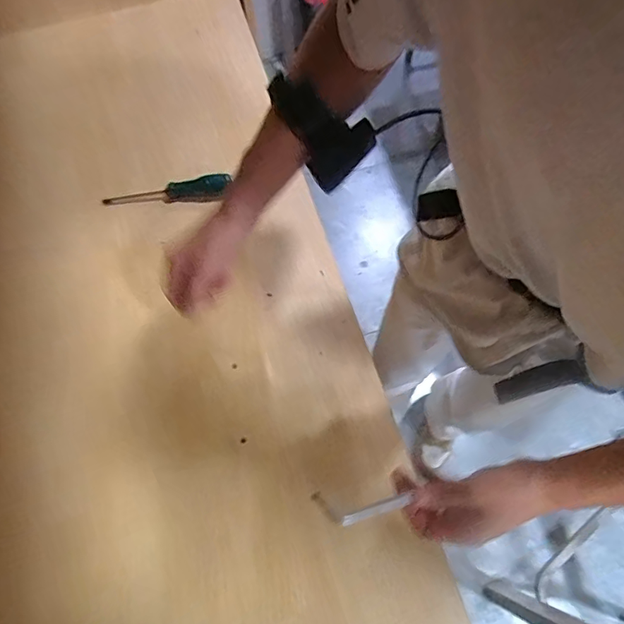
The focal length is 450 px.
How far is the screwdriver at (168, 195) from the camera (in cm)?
65.7
